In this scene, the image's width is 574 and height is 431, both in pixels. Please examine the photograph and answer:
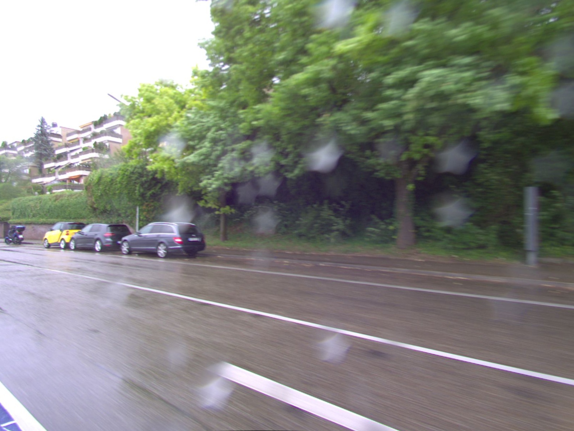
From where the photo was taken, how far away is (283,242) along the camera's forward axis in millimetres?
18671

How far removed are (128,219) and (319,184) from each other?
12967mm

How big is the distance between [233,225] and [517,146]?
51.9 feet

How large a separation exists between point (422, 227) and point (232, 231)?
1172 cm

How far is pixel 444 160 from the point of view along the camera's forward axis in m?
16.5

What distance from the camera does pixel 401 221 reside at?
1748 cm

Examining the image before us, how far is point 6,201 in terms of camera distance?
37681mm

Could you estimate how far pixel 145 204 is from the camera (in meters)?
22.1

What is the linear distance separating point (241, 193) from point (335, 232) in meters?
15.9

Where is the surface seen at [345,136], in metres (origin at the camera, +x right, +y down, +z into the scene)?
(1.39, -1.83, 8.63)

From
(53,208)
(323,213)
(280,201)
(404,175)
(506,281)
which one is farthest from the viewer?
(53,208)

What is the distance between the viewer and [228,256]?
50.0 ft

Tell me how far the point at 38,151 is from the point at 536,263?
7813 centimetres

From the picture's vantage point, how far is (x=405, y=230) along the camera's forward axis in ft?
47.1

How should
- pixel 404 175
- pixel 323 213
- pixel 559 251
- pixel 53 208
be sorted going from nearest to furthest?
pixel 559 251 → pixel 404 175 → pixel 323 213 → pixel 53 208

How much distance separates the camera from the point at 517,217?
591 inches

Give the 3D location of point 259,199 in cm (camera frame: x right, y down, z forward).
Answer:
(-195, -109, 2519)

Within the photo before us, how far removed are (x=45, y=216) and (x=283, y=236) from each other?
21270 mm

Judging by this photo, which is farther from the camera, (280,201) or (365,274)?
(280,201)

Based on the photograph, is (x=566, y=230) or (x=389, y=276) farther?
(x=566, y=230)

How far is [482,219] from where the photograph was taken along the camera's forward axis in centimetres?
1384

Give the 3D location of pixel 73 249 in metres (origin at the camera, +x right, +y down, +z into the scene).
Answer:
(-11.58, 1.79, 18.71)

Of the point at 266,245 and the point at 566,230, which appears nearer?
the point at 566,230
